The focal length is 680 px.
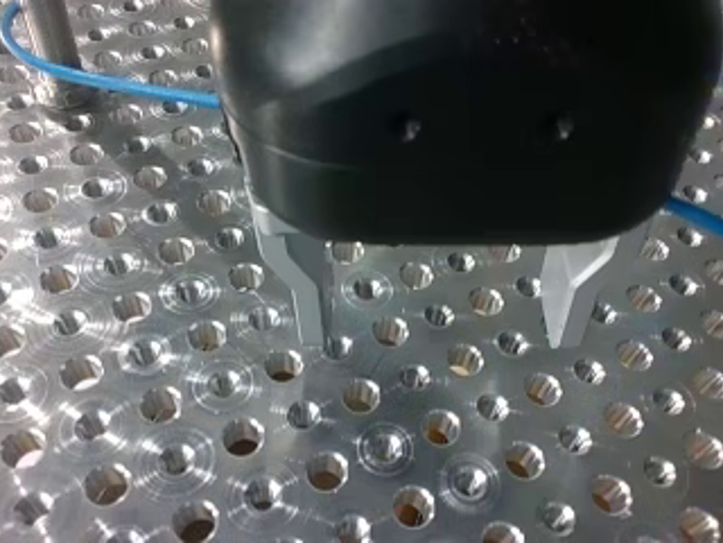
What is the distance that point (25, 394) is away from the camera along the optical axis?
155mm

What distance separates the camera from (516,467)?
0.157 meters

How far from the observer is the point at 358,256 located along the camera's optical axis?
188 millimetres

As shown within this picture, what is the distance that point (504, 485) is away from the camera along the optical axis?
0.150 meters

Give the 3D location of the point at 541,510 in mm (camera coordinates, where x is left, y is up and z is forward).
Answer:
(-39, -52, 147)

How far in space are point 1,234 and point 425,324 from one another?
112 millimetres

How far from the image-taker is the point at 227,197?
7.76 inches

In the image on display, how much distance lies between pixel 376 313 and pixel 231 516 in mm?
61

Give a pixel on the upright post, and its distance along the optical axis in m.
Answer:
[50, 37], 0.197 m

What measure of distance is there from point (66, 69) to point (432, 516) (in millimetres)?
158

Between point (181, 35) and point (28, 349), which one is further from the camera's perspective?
point (181, 35)

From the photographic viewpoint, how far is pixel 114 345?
16.4cm

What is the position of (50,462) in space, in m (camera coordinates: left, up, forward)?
(0.065, -0.040, 0.146)

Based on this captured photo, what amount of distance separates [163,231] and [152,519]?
0.254 feet

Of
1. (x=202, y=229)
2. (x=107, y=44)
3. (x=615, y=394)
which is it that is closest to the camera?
(x=615, y=394)

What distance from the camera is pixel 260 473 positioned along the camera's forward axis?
0.147 meters

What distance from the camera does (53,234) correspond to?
0.605 feet

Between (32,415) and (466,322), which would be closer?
(32,415)
